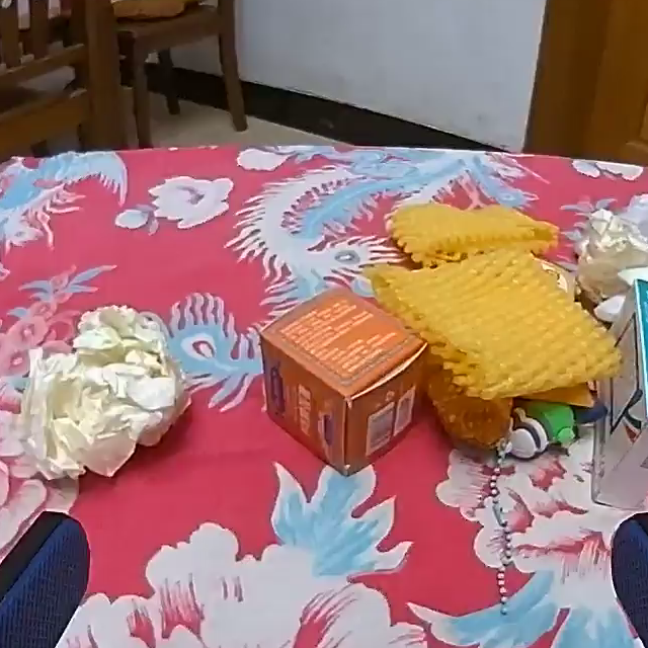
**Suppose the image is mirrored so that its top and bottom trade places. Is the crumpled cream paper ball then on the left or right side?
A: left
B: right**
A

**Imagine wiping the image blank with a sideways stroke beginning at the left border. Does the crumpled cream paper ball vanish ahead of the centre point?
A: no
B: yes**
B

